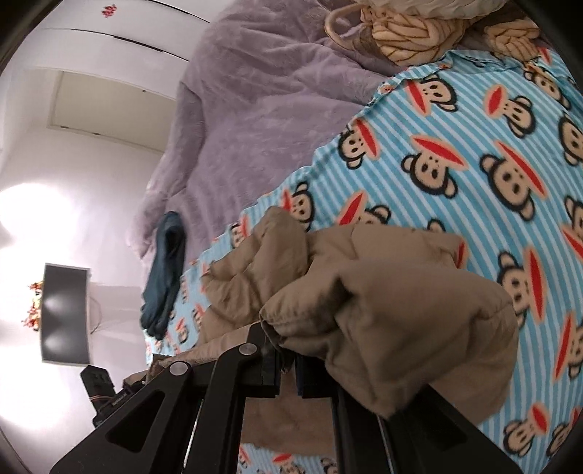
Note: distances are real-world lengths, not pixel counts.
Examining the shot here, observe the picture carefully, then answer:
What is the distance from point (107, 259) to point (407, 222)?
2018 millimetres

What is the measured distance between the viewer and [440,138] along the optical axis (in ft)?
0.64

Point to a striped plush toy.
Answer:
(411, 32)

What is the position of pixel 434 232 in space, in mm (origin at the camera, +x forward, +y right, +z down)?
(199, 157, -16)

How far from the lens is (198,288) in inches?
20.75

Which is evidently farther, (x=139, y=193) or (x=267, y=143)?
(x=139, y=193)

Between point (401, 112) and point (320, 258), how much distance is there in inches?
8.95

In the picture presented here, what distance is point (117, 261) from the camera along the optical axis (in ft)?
4.89

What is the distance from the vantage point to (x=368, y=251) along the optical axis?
24.4 cm

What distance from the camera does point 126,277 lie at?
150.6 centimetres

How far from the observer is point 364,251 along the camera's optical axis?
24.9 centimetres

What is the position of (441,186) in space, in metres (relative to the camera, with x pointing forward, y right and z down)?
(0.204, 0.177, -0.071)

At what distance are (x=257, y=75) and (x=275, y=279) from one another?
1.515 ft

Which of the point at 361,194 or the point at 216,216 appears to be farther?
the point at 216,216

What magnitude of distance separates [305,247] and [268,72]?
0.42m

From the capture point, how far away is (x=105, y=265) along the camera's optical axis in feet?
4.58

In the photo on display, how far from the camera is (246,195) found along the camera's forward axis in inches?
17.90

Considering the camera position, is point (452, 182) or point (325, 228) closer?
point (452, 182)

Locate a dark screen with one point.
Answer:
(65, 313)
